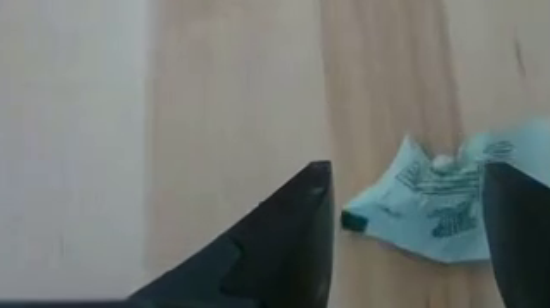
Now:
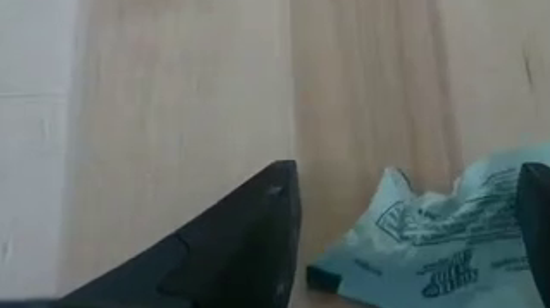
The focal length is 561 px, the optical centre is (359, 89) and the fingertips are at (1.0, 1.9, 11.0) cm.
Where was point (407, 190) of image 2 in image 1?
[421, 154]
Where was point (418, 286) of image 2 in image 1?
[429, 227]
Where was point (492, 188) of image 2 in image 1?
[491, 154]
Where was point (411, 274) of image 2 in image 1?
[423, 217]
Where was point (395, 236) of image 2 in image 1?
[411, 187]
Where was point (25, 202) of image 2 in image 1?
[114, 177]
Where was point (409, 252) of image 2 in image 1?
[422, 199]
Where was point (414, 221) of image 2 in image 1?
[427, 176]
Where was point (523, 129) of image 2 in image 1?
[516, 109]
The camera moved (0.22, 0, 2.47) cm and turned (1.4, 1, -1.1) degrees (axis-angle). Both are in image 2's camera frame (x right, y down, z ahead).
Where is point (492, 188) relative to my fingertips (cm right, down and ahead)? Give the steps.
Match in image 1: (491, 154)
Lens distortion: small
With the camera's turn undone = (491, 154) rotated by (-1.4, -1, 1.1) degrees = (480, 170)
Parallax in y = 170 - 188 = -18 px
Pixels from centre = 170 - 89 = 81 px
Depth = (focal length · move down - pixels from centre · move ahead) / parallax = (561 · 0 - 81 · 2.47) / (-18) = (0 - 200.07) / (-18) = -200.07 / (-18) = 11.1 cm
Right of the camera = (x - centre x) · depth / focal length = (492 - 359) · 11.1 / 561 = 2.6 cm
Down from the camera = (y - centre y) · depth / focal length = (188 - 89) · 11.1 / 561 = 2.0 cm
Offset = (right, down, depth) - fingertips = (2.6, 2.0, 11.1) - (1.0, 1.9, 11.0) = (1.6, 0.1, 0.1) cm
Would the fingertips close on that exact spot? yes
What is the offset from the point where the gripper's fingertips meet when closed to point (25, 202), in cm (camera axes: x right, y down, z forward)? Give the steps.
Match in image 1: (114, 177)
Lens distortion: small
With the camera's turn undone = (114, 177) rotated by (-1.4, -1, 1.1) degrees = (99, 187)
Parallax in x = 99 - 25 = 74 px
Pixels from centre = 99 - 359 = -260 px
Depth = (focal length · move right - pixels from centre · move ahead) / parallax = (561 · 0.22 - (-260) · 2.47) / 74 = (123.42 - (-642.2)) / 74 = 765.62 / 74 = 10.3 cm
Right of the camera = (x - centre x) · depth / focal length = (25 - 359) · 10.3 / 561 = -6.1 cm
Down from the camera = (y - centre y) · depth / focal length = (202 - 89) · 10.3 / 561 = 2.1 cm
Offset = (right, down, depth) - fingertips = (-6.1, 2.1, 10.3) - (1.0, 1.9, 11.0) = (-7.1, 0.2, -0.7) cm
Would the fingertips close on that exact spot? no
